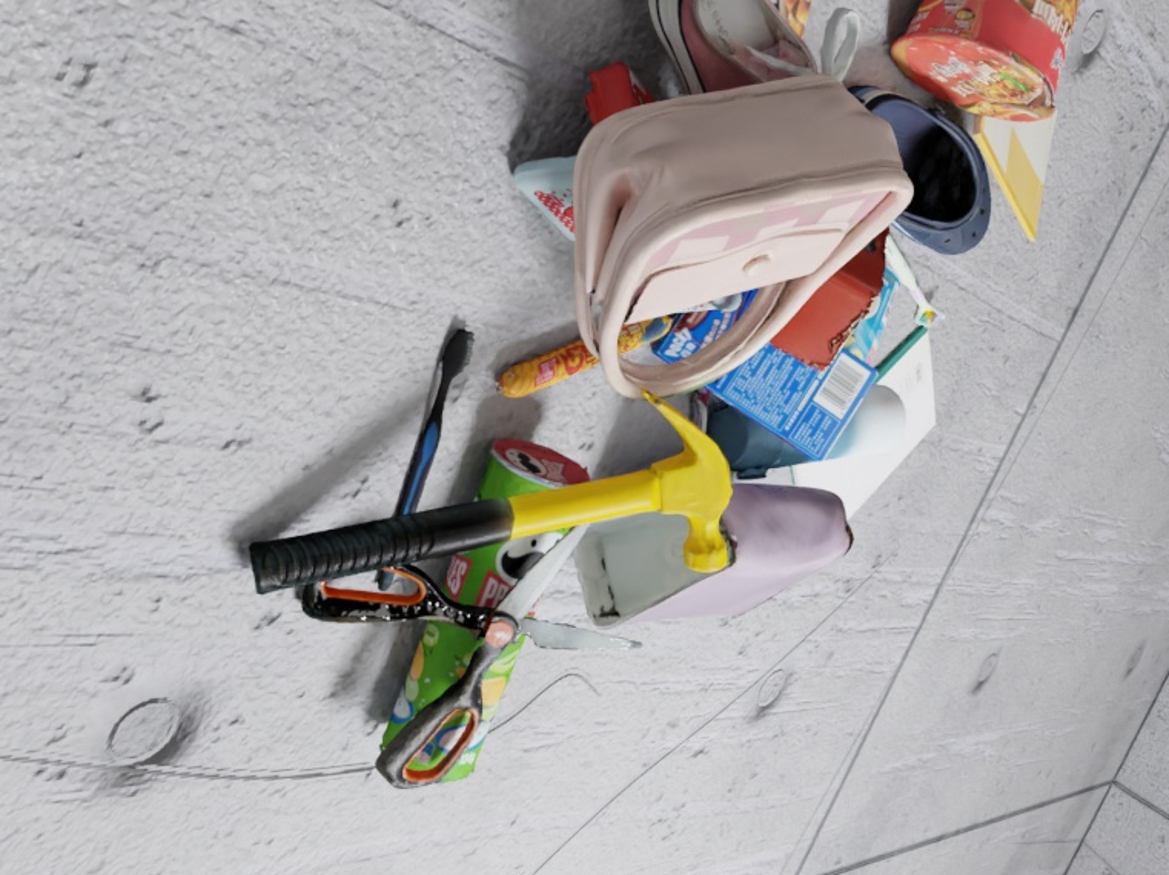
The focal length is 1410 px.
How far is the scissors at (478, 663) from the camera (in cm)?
92.0
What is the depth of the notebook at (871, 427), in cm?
137.3
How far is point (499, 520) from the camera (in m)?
0.861
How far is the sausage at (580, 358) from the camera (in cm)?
97.9
